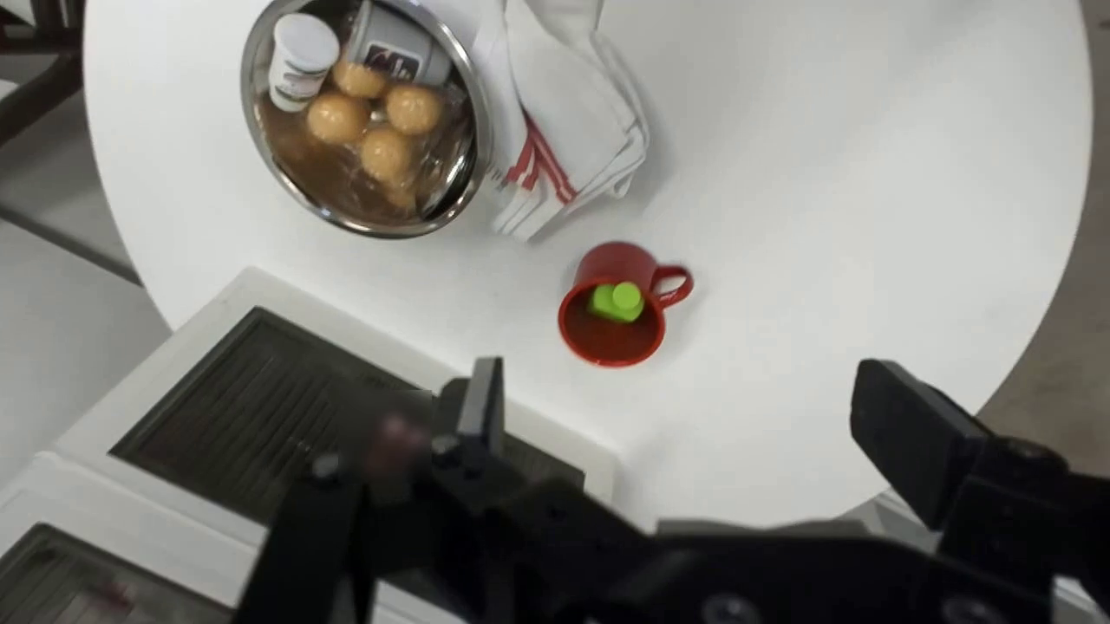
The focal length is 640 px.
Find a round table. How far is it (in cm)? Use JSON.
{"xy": [833, 174], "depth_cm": 52.8}
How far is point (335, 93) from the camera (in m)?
0.494
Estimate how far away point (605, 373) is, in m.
0.693
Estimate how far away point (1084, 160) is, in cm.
48.7
